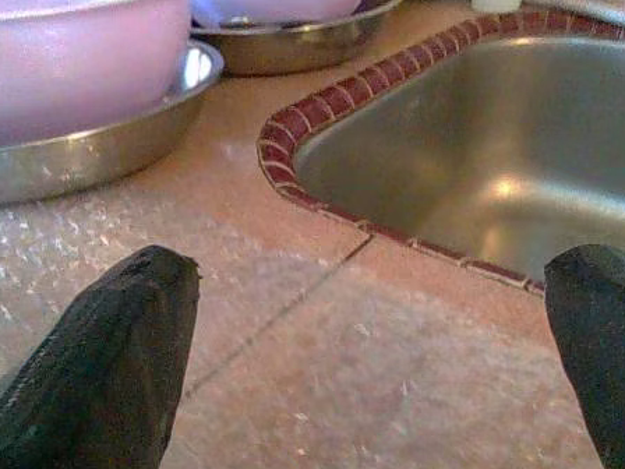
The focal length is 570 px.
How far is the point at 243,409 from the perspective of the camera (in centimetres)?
13.2

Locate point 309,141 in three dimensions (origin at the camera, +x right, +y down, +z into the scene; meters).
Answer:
(-0.002, -0.047, 0.285)

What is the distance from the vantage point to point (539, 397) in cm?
12.7

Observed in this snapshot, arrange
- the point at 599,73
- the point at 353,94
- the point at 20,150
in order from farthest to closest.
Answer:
the point at 599,73 → the point at 353,94 → the point at 20,150

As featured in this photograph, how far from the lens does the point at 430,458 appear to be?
116 millimetres

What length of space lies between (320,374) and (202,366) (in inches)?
1.19

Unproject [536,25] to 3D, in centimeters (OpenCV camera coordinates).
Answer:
(17.5, -16.3, 42.8)

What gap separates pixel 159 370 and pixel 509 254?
39.4 centimetres

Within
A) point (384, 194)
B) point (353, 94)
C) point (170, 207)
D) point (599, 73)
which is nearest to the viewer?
point (170, 207)

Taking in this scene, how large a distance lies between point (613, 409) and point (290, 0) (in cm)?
30.0

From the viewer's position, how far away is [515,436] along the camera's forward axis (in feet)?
0.390

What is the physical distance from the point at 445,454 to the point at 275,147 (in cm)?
17.0

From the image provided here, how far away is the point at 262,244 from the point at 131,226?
0.051 metres

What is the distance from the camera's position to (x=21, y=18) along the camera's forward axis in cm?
18.7

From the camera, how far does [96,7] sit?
19.7 cm

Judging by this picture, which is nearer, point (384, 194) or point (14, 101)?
point (14, 101)

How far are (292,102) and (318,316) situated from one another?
172 millimetres

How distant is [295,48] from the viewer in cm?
31.4

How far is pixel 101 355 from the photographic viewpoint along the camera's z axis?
0.066m

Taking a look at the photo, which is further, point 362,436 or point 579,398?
point 362,436

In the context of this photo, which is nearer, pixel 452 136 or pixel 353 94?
pixel 353 94

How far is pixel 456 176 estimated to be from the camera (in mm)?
442

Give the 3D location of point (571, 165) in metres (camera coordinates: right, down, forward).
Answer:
(0.211, -0.056, 0.448)
